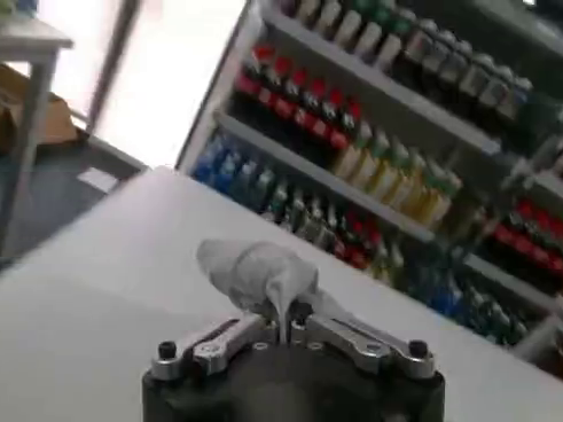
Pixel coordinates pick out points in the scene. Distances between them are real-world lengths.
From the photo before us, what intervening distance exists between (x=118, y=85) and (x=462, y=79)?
1.59 m

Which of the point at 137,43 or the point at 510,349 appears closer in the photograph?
the point at 510,349

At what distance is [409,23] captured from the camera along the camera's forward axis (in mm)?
1230

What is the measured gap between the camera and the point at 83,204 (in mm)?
1594

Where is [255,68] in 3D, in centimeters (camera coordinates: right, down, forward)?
(-9.1, -47.9, 127.2)

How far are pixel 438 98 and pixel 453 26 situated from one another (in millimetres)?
335

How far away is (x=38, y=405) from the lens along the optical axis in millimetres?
218

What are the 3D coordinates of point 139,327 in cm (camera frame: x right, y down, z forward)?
(-11.8, 9.6, 30.5)

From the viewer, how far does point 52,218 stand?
1437 millimetres

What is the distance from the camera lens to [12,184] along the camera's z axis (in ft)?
3.31

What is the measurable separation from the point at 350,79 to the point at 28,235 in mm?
1357

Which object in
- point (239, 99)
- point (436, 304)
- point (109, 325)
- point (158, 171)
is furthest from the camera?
point (436, 304)

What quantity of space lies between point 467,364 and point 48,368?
0.53m

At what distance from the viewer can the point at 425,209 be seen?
4.537ft

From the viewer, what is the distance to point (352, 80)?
153.1 cm

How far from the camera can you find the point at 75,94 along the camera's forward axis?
1968mm

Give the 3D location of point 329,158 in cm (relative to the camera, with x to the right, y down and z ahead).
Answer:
(17.0, -18.7, 137.5)

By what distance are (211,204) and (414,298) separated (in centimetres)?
106.9

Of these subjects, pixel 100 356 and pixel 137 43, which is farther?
pixel 137 43

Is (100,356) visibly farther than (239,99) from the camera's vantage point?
No

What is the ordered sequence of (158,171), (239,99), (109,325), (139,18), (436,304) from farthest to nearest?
(139,18)
(436,304)
(239,99)
(158,171)
(109,325)

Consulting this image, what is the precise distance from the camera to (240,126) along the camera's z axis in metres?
1.30

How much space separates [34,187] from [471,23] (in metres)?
1.81
